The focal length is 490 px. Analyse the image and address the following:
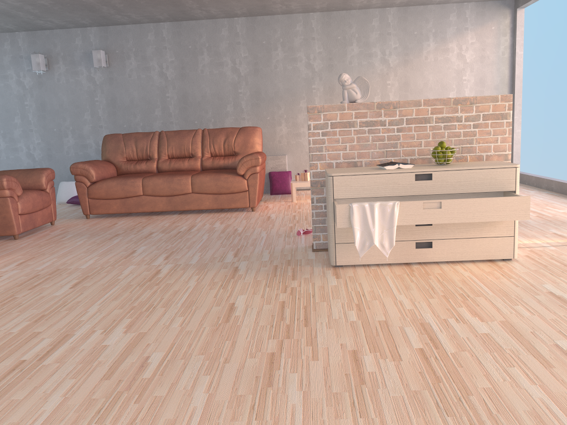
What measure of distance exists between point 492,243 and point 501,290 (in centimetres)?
57

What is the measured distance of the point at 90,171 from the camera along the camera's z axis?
5535 mm

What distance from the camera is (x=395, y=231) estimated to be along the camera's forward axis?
288 centimetres

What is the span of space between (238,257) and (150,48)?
15.0ft

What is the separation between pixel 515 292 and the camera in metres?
2.56

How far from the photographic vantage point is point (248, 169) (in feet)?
17.9

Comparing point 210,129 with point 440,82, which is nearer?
point 210,129

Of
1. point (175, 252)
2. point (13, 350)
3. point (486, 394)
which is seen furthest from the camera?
point (175, 252)

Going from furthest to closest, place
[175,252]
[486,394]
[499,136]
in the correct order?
[175,252] > [499,136] > [486,394]

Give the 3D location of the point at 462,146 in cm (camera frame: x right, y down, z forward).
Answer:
(126, -46, 345)

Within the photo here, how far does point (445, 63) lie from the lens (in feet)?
22.4

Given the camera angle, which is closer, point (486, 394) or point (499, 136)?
point (486, 394)

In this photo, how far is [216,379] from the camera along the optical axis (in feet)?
5.97

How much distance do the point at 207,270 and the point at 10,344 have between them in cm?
128

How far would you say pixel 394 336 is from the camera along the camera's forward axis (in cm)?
211

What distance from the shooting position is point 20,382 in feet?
6.16

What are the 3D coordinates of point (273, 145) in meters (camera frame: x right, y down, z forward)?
(-0.15, -0.98, 7.13)

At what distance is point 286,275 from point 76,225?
315 centimetres

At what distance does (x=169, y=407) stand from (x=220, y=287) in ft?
4.15

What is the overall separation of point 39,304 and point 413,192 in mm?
2300

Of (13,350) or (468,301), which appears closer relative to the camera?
(13,350)

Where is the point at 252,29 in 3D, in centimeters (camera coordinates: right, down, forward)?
(-43, -257, 687)

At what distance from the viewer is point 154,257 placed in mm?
3715
